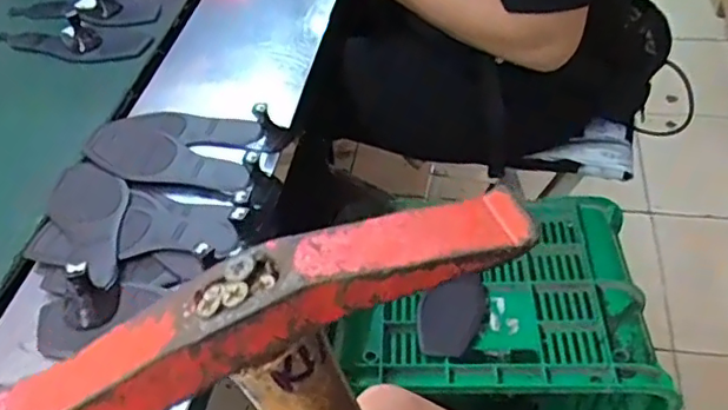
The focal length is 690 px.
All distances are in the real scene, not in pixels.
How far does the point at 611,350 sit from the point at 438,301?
0.681 ft

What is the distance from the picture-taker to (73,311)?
0.583 m

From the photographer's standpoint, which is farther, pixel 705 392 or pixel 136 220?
pixel 705 392

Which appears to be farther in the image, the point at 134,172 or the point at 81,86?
the point at 81,86

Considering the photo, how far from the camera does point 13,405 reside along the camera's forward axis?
0.556 ft

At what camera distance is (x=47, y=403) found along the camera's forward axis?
0.550 feet

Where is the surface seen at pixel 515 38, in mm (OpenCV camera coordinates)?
(165, -181, 749)

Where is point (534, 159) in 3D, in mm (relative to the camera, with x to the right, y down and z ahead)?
(248, -66, 1002)

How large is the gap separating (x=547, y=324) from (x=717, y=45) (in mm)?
1834

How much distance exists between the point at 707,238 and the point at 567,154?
0.899 meters

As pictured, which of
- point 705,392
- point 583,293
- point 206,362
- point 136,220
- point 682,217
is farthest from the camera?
point 682,217

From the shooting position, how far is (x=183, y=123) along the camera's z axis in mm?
774

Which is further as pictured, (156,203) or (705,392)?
(705,392)

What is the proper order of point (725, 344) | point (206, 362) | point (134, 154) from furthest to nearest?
1. point (725, 344)
2. point (134, 154)
3. point (206, 362)

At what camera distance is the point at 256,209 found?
678 millimetres

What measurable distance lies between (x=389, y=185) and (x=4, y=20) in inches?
38.50

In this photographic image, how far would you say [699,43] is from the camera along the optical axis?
2.285m

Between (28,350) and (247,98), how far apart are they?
1.451ft

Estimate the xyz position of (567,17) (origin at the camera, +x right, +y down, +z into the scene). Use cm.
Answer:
(21.3, -19.7, 72.1)

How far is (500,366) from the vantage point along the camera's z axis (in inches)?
30.88

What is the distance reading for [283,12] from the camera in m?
1.020

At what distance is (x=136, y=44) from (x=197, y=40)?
82 millimetres

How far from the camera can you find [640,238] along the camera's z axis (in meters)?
1.653
